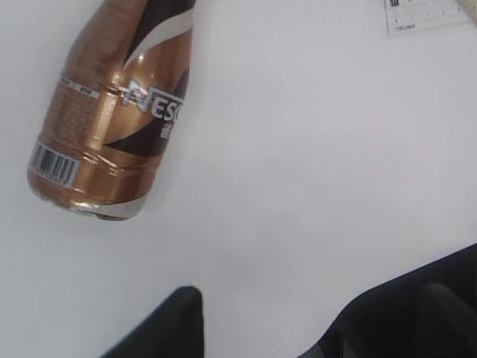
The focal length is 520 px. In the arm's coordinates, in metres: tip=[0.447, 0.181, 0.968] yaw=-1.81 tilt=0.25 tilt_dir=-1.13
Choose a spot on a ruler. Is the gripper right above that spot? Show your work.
Ruler: at (419, 4)
Where the gripper would land: (241, 171)
Offset right in the picture ~ 0.111 m
Offset up in the picture ~ 0.100 m
Picture right, in the arm's axes = (cos(yaw), sin(yaw)) = (cos(-1.81), sin(-1.81)) = (-0.237, -0.972)
Picture up, in the arm's axes = (-sin(yaw), cos(yaw)) = (0.972, -0.237)
Move = offset right * picture right + offset up * picture up = 0.111 * (-0.237, -0.972) + 0.100 * (0.972, -0.237) = (0.071, -0.132) m
Goal = tip + move = (0.447, 0.181) + (0.071, -0.132) = (0.518, 0.049) m
Length of the move = sqrt(0.071**2 + (-0.132)**2) = 0.150 m
Lined up (within 0.02 m)? 0.150 >= 0.02, so no
